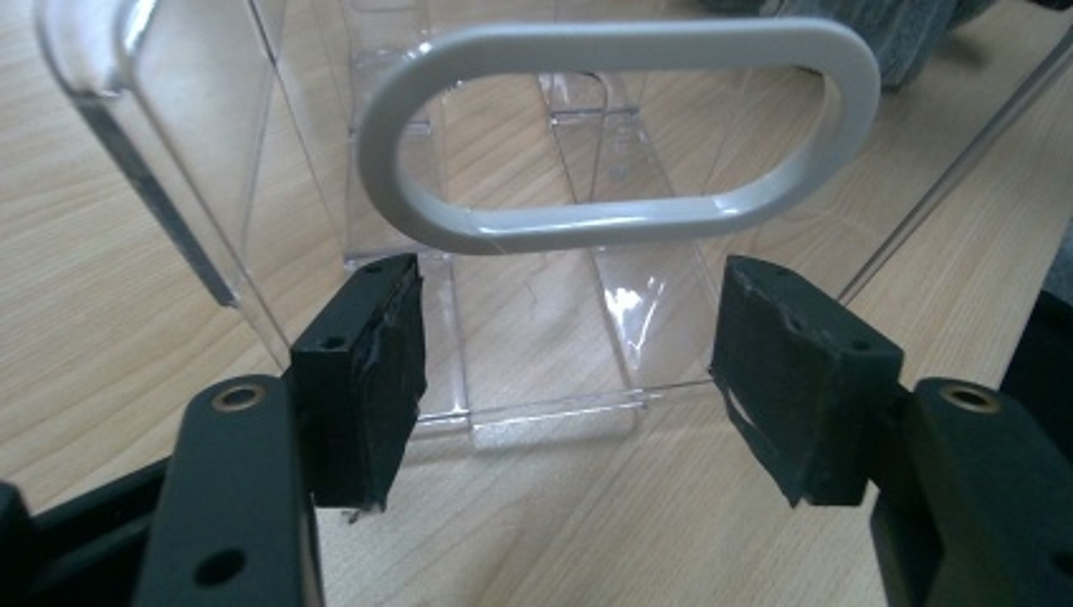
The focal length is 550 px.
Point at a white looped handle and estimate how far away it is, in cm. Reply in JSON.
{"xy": [742, 44], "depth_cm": 6.1}
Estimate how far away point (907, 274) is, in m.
0.231
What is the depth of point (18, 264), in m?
0.205
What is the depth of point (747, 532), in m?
0.166
